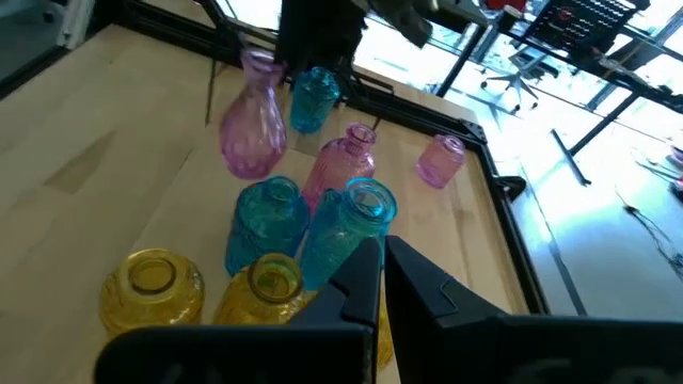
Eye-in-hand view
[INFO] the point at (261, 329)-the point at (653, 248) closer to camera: the point at (261, 329)
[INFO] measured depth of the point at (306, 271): 295 millimeters
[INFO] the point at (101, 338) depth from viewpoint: 290 millimeters
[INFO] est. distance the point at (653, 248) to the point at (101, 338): 3372 millimeters
